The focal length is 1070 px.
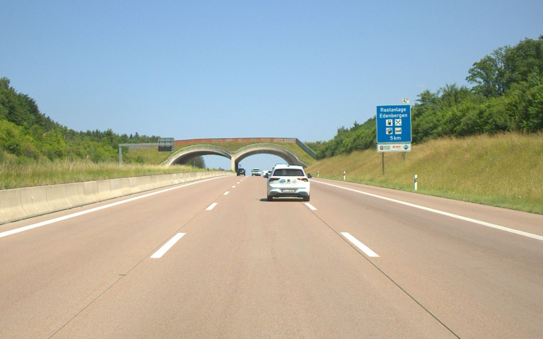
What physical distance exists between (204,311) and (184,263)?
16.8 feet

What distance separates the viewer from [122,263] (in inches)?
623

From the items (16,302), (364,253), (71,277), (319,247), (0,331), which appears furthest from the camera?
(319,247)

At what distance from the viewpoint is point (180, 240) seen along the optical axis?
20.5m

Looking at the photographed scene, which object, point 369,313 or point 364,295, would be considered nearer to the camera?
point 369,313

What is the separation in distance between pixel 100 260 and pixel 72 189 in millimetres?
19284

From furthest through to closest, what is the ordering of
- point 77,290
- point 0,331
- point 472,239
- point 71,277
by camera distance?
point 472,239 → point 71,277 → point 77,290 → point 0,331

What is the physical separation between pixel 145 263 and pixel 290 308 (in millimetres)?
5161

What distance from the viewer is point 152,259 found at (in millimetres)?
16445

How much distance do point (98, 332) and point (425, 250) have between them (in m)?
9.94

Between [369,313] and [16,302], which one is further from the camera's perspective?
[16,302]

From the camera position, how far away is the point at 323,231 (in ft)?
76.4

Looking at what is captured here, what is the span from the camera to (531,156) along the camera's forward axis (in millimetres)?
60463

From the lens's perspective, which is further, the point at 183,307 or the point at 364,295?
the point at 364,295

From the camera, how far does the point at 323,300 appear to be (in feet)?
38.5

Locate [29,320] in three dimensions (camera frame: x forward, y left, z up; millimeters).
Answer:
(10118, 2292, -1422)

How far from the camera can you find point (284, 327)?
9.91 metres

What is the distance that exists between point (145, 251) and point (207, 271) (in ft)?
10.7

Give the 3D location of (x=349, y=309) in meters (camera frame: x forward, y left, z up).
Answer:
(11.01, -0.80, -1.44)

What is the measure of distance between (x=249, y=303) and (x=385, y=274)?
3599 mm

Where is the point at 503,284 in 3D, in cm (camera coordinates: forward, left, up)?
(1340, -290, -144)

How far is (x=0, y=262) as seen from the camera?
624 inches

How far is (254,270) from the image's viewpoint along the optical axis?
1488cm
